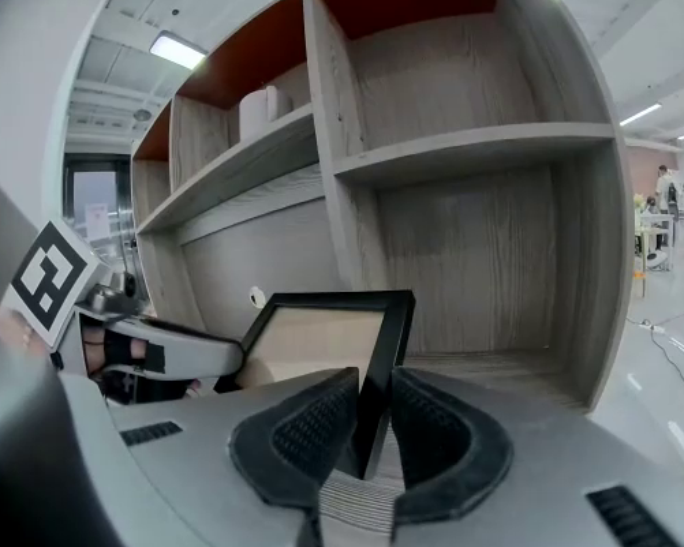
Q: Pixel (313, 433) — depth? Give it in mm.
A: 72 mm.
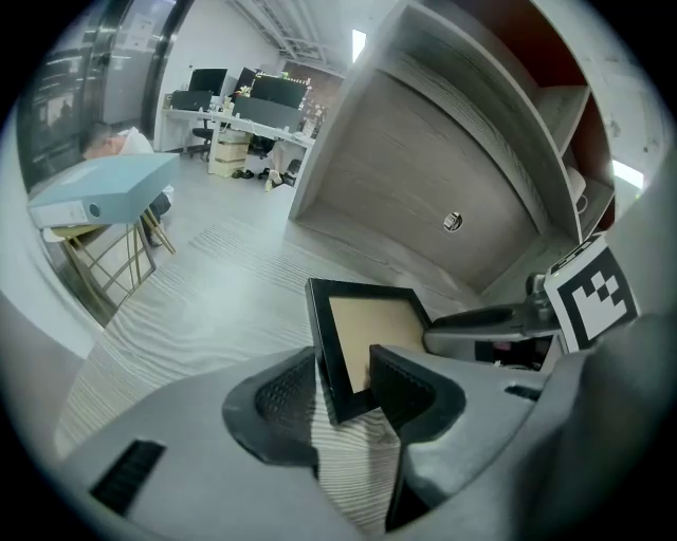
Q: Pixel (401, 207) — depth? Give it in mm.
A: 324 mm.
